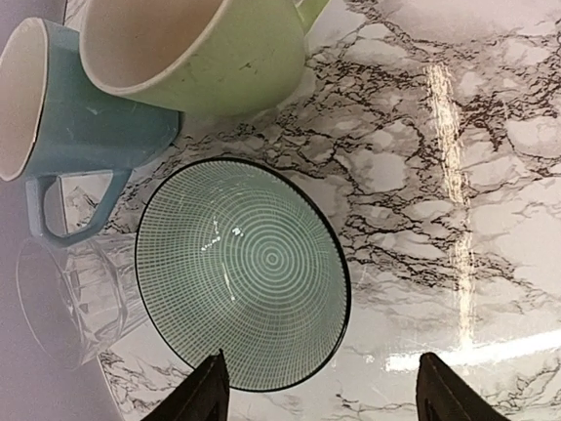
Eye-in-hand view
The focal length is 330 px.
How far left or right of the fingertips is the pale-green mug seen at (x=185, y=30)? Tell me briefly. Maybe 7.4cm to the left.
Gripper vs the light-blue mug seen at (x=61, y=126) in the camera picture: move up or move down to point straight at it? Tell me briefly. Move the hand up.
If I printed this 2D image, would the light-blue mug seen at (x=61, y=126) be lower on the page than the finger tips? No.
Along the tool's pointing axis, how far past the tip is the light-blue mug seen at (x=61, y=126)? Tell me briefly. 5.0cm in the pointing direction.
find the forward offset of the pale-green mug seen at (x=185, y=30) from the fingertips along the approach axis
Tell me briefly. The pale-green mug seen at (x=185, y=30) is 11.6cm ahead.
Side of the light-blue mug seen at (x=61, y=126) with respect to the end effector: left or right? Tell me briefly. It's left for the light-blue mug seen at (x=61, y=126).
